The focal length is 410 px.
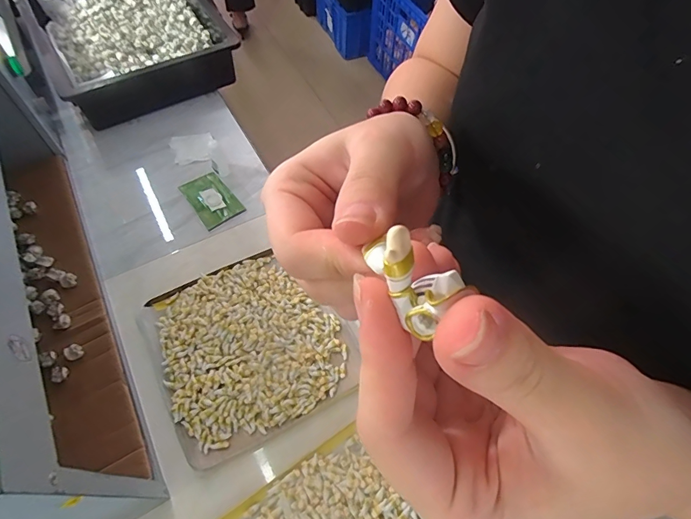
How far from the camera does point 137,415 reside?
48.9 centimetres

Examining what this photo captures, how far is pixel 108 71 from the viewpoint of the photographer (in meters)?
0.797

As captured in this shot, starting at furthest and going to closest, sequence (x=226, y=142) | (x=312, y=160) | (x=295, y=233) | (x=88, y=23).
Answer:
(x=88, y=23)
(x=226, y=142)
(x=312, y=160)
(x=295, y=233)

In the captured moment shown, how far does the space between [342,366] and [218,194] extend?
13.49 inches

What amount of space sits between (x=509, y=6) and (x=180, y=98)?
0.721 metres

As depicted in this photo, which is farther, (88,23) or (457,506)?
(88,23)

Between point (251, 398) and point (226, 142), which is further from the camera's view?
point (226, 142)

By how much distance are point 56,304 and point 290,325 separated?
30.9cm

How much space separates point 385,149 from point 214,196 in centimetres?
56.8

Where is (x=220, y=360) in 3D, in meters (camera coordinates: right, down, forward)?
(-0.157, 0.127, 0.520)

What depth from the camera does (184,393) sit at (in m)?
0.502

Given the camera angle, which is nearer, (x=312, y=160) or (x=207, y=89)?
(x=312, y=160)

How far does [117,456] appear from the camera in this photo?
462mm

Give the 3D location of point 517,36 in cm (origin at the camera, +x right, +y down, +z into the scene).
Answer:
(8.1, -10.5, 19.5)

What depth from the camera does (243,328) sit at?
21.17 inches

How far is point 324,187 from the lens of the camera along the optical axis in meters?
0.167

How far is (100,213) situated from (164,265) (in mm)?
147

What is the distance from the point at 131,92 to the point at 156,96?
4.9 centimetres

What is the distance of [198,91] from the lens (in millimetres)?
782

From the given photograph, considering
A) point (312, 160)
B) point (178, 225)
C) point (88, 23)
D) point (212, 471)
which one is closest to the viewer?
point (312, 160)

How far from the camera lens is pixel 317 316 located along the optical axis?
56.8cm

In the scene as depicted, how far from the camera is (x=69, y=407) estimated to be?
484 millimetres

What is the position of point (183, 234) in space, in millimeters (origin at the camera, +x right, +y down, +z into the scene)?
(-251, -39, 638)
